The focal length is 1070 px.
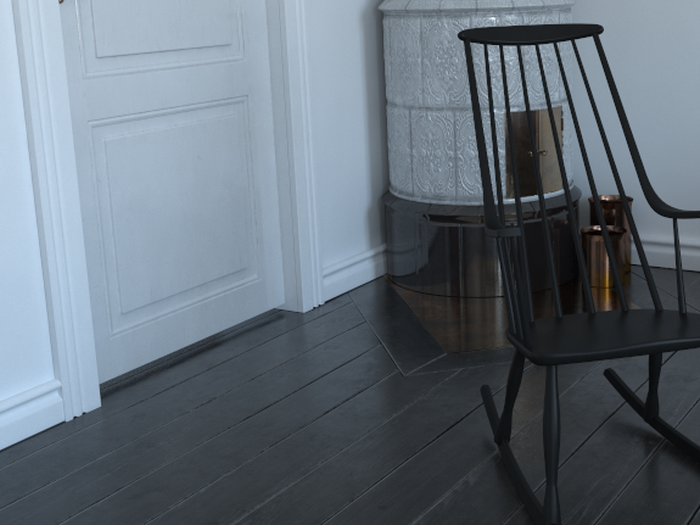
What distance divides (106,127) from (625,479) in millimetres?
1709

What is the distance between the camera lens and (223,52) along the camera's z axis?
3442 mm

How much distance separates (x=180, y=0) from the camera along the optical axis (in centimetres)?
325

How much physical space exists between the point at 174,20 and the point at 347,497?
62.0 inches

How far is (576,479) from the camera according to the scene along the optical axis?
244 centimetres

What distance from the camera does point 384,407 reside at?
115 inches

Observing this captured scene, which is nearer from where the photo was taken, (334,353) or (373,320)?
(334,353)

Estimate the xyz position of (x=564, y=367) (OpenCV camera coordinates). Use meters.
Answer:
(0.63, 0.31, 3.13)

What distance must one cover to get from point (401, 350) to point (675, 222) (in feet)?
3.75

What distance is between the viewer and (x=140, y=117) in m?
3.18

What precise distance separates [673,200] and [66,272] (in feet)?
7.52

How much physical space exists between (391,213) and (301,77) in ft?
2.18

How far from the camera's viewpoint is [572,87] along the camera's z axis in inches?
163

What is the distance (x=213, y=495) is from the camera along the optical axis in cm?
249

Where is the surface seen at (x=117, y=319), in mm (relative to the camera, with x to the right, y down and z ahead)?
(-669, 163, 3202)

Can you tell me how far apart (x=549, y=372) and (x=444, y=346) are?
121cm

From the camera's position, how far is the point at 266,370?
3254 mm

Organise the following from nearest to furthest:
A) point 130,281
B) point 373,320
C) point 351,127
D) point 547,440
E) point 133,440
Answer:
point 547,440, point 133,440, point 130,281, point 373,320, point 351,127

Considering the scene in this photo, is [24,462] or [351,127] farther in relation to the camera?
[351,127]

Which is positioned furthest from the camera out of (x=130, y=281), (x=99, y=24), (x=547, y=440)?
(x=130, y=281)

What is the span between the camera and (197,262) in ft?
11.3

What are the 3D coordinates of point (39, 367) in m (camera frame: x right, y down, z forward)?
(-0.81, 0.27, 2.91)

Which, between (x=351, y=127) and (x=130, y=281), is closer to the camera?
(x=130, y=281)
